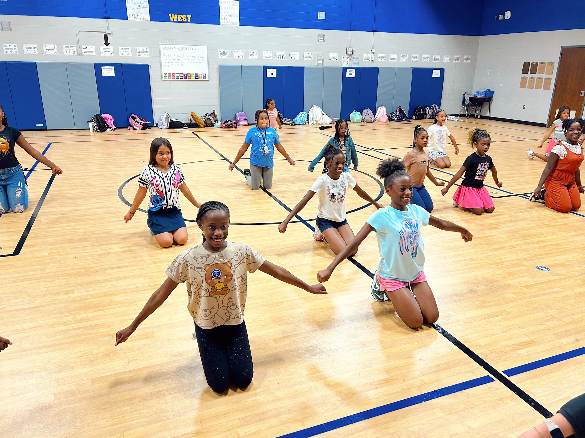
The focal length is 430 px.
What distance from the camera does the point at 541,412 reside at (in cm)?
233

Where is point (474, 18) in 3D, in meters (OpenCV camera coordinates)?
(7.30, -8.10, 17.30)

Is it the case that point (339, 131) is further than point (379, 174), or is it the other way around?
point (339, 131)

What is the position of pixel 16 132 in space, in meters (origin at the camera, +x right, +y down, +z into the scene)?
(-3.49, -1.09, 5.43)

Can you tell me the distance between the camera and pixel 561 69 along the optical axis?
14.4m

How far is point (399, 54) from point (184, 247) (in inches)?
581

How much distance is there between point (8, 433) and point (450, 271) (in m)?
3.54

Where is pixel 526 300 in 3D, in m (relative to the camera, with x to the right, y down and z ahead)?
(1.92, 0.67, 3.52)

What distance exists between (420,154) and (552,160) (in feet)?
6.43

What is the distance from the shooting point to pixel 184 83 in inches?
554

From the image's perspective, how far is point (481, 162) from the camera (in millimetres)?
5828

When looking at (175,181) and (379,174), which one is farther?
(175,181)

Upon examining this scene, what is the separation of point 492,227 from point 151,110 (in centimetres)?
1161

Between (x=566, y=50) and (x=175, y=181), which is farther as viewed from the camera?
(x=566, y=50)

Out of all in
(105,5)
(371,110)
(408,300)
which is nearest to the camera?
(408,300)

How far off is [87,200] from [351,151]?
3.91 m

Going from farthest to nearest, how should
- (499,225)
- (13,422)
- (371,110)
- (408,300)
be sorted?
(371,110), (499,225), (408,300), (13,422)

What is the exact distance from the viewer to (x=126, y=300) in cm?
347

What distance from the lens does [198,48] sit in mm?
13860

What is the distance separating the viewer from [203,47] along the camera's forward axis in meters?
13.9

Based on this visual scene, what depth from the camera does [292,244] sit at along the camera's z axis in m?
4.70

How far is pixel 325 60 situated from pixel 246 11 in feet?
10.7

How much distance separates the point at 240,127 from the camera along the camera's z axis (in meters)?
14.5
